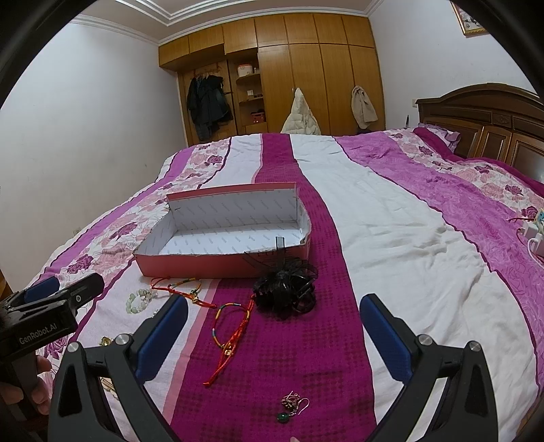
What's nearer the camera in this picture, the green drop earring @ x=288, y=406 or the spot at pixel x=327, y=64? green drop earring @ x=288, y=406
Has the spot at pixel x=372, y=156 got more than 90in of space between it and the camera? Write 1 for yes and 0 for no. 0
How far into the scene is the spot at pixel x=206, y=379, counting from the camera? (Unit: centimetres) 16
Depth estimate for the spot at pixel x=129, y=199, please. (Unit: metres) 0.85
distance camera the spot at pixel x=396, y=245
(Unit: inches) 12
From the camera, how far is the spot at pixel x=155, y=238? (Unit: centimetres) 35
